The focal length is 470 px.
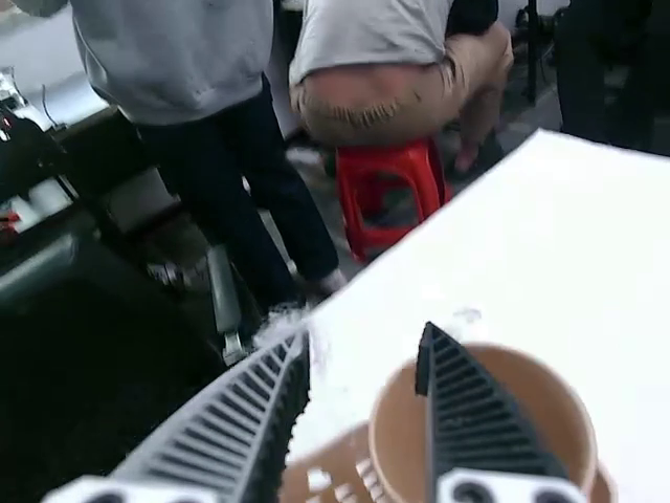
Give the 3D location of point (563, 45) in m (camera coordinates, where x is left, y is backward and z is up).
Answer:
(-0.670, -1.394, 0.608)

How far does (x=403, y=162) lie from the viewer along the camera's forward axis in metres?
1.250

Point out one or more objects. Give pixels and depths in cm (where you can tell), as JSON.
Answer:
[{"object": "top cup", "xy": [560, 410], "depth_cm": 18.0}, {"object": "red stool", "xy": [393, 189], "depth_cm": 158.7}, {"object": "basket", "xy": [326, 477]}]

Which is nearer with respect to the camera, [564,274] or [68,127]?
[564,274]

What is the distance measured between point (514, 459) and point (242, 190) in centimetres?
107.1

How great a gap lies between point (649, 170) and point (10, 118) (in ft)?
3.296

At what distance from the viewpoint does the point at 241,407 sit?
98 millimetres

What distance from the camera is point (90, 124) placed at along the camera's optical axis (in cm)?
132.6

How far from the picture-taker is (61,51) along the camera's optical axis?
1.472m

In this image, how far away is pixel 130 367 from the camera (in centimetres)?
48.8

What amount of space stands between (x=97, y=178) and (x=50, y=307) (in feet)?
3.564

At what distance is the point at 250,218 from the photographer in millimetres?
1137

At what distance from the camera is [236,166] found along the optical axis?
109.8cm

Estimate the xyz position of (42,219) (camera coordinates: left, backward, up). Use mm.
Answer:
(619, -1001, 70)

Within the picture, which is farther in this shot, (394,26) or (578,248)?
(394,26)

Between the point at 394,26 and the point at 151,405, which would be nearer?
the point at 151,405

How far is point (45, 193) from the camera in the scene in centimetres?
108.7

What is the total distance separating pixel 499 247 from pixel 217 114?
0.732m
